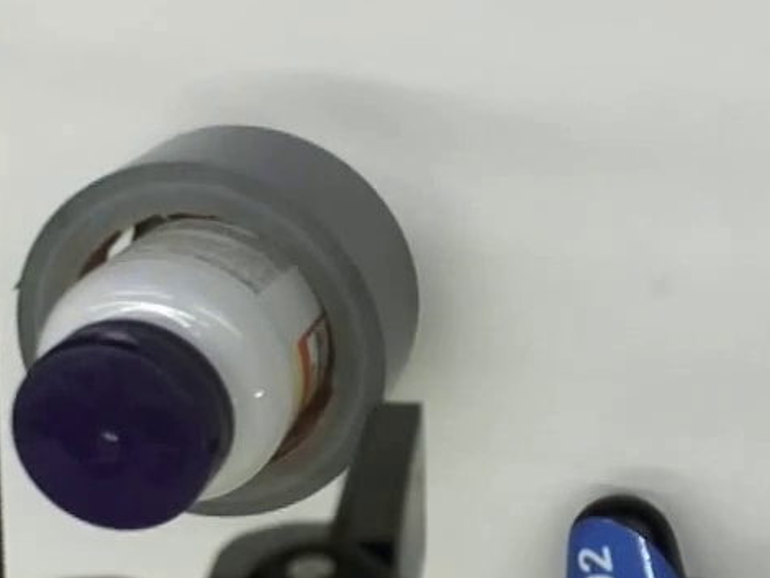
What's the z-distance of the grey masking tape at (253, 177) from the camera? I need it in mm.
307 mm.
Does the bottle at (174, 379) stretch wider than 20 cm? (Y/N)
N.
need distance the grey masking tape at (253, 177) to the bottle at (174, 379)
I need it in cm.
7.6 cm.
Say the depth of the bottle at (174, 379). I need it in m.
0.249 m.
